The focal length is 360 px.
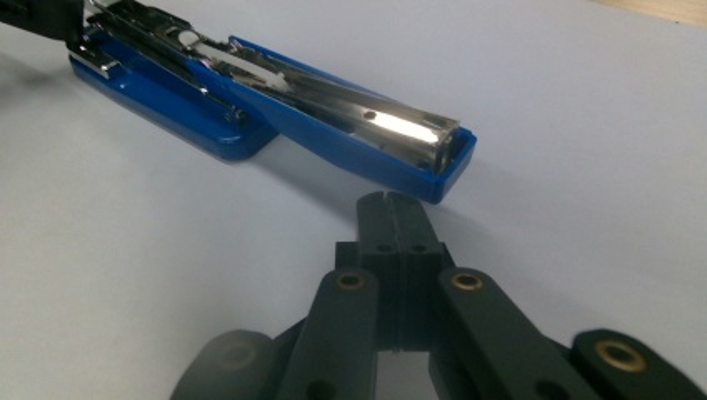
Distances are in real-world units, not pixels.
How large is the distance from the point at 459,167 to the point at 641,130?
111 mm

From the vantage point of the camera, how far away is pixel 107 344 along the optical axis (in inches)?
4.32

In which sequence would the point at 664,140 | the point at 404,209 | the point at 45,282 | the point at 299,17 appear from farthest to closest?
the point at 299,17 > the point at 664,140 > the point at 45,282 > the point at 404,209

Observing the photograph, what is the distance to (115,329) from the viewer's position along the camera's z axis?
0.11m

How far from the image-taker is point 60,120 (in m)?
0.17

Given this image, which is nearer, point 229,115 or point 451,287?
point 451,287

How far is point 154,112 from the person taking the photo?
0.16 meters

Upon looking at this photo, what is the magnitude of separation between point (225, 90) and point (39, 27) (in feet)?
0.36

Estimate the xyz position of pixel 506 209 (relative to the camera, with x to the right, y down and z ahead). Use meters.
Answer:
(0.057, 0.003, 0.135)

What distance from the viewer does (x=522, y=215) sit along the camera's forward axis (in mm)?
133

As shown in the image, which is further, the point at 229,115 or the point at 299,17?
the point at 299,17

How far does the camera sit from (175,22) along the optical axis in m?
0.16

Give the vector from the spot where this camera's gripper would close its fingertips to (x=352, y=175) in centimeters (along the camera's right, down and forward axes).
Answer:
(-0.9, -1.8, 3.3)

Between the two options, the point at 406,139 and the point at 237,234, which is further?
the point at 237,234

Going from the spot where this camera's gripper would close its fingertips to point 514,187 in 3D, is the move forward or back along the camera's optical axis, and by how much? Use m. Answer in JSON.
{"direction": "forward", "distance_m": 0.028}

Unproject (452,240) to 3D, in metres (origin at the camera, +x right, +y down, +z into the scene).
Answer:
(0.035, 0.014, 0.127)

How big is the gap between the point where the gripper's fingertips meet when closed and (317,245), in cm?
2.7

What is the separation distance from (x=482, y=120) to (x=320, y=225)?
0.293 feet

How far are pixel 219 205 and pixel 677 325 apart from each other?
0.512 ft

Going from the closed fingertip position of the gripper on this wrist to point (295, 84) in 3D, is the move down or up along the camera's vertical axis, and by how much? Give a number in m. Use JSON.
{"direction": "up", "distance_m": 0.050}

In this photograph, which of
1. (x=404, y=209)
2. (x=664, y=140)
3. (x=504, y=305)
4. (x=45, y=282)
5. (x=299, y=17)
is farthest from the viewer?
(x=299, y=17)

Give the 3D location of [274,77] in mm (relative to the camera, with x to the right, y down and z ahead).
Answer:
(-29, -45, 133)

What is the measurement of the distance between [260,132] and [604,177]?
0.14 meters

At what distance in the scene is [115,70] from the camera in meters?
0.17

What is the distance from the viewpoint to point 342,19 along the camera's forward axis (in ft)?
0.73

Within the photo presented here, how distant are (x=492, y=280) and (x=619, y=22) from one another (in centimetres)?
22.6

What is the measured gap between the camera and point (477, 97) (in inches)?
6.83
